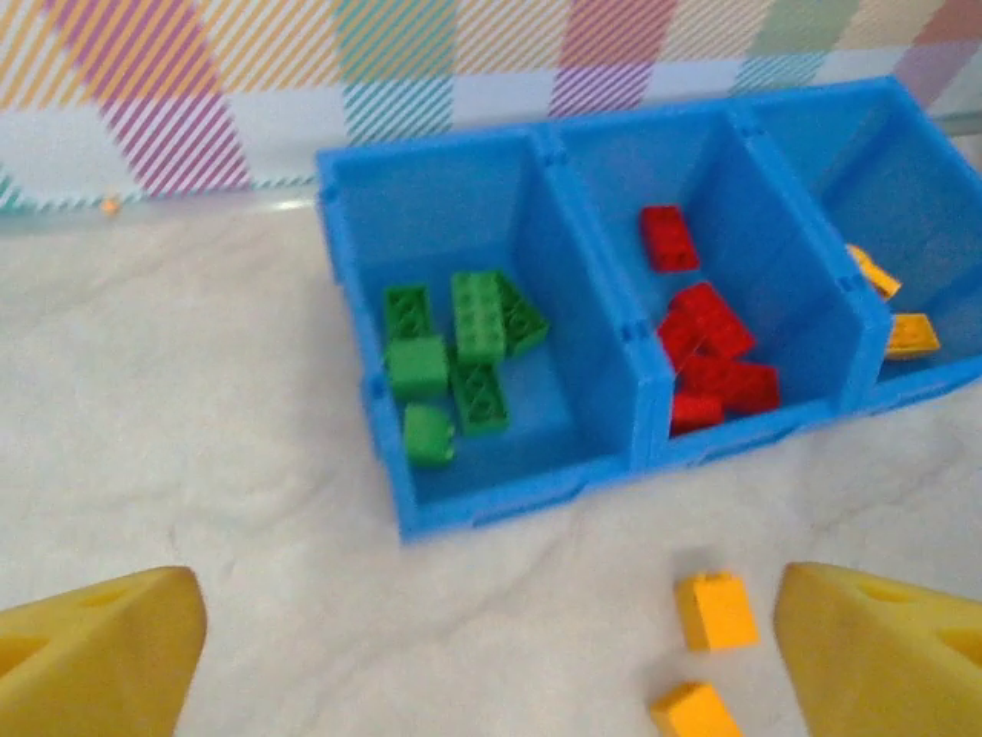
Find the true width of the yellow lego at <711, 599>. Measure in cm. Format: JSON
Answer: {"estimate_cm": 4.0}
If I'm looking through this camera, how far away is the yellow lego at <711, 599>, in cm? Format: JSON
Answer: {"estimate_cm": 35.7}
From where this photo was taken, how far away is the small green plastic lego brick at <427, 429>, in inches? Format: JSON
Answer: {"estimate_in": 15.3}
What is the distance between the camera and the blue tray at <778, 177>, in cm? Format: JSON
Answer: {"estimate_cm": 41.0}
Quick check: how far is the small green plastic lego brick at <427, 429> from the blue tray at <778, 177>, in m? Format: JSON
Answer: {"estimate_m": 0.294}
